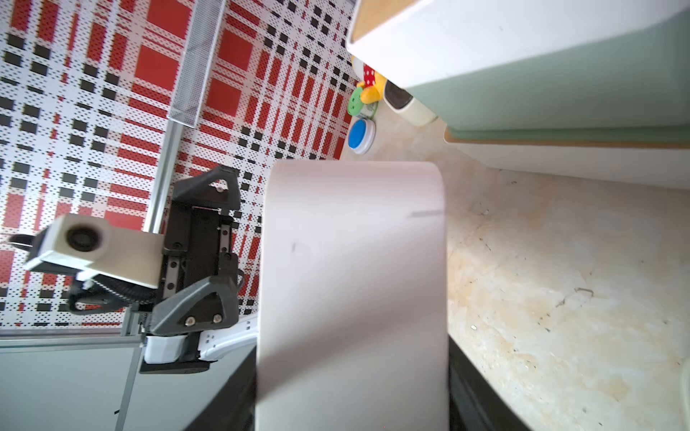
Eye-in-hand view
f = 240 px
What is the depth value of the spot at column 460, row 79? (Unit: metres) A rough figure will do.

0.18 m

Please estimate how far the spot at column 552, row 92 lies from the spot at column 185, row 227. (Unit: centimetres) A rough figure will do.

32 cm

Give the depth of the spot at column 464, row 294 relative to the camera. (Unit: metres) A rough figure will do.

0.33 m

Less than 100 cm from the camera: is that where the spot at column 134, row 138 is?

yes

